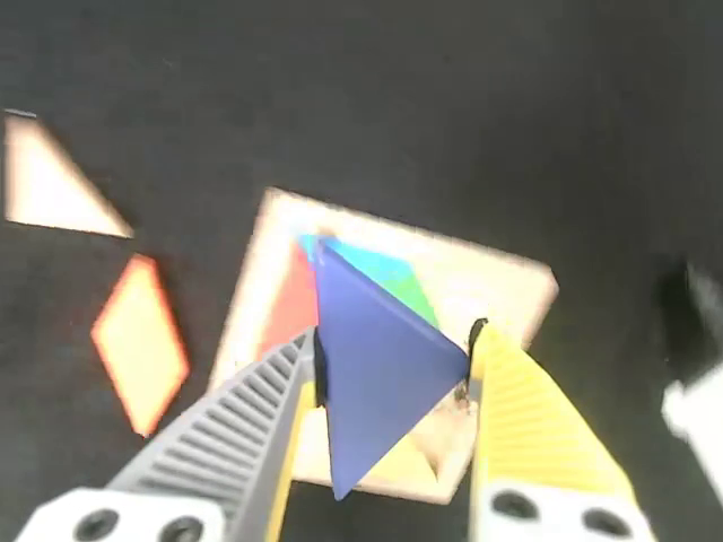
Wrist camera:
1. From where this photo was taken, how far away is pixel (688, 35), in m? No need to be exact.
0.19 m
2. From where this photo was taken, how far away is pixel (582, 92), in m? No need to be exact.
0.19 m
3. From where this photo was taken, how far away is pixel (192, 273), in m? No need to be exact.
0.20 m
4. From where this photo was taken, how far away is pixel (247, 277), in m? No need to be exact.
0.20 m
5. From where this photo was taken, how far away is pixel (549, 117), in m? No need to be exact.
0.19 m
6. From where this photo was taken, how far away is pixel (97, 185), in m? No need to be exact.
0.18 m
